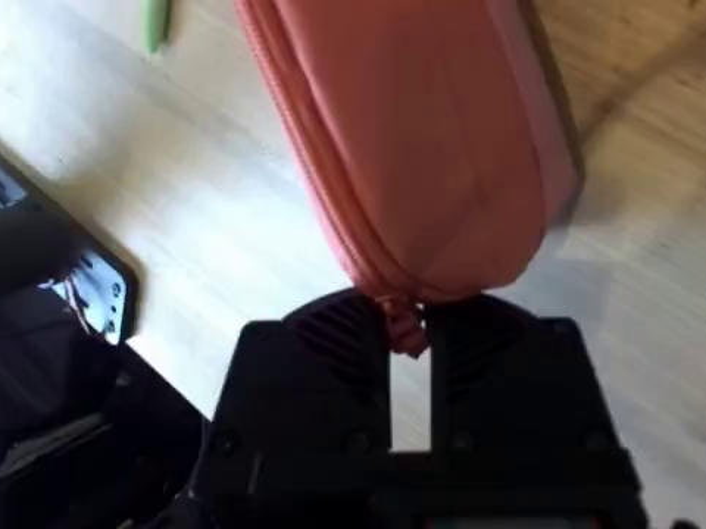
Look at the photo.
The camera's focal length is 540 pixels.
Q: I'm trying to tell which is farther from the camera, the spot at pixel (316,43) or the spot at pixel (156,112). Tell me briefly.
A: The spot at pixel (156,112) lies farther out.
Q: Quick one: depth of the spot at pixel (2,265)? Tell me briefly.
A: Around 39.6 centimetres.
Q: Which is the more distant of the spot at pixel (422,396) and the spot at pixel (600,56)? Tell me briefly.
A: It's the spot at pixel (422,396).
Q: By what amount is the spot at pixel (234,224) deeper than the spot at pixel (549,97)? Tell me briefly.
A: The gap is 13.3 centimetres.
